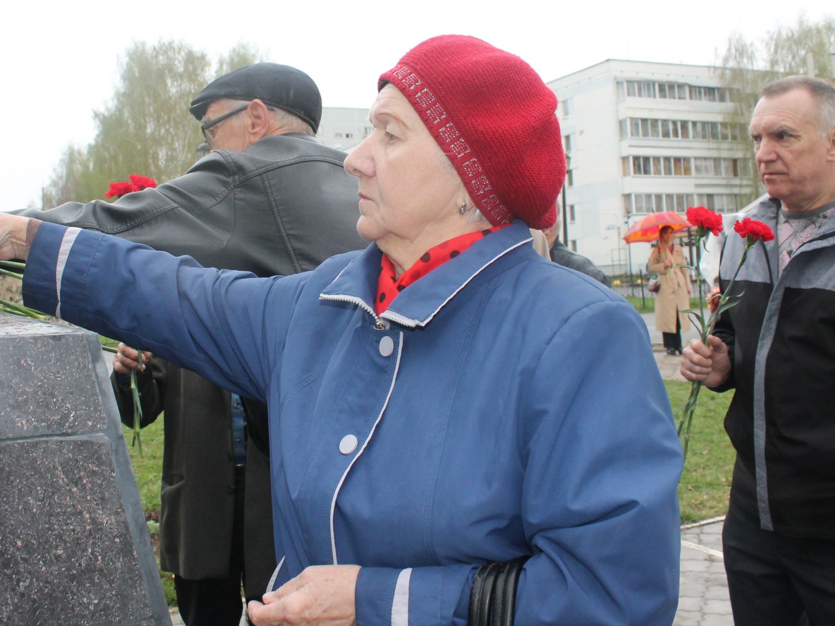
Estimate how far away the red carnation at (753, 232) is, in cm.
314.5
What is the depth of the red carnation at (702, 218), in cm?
335.0
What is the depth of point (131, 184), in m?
3.05
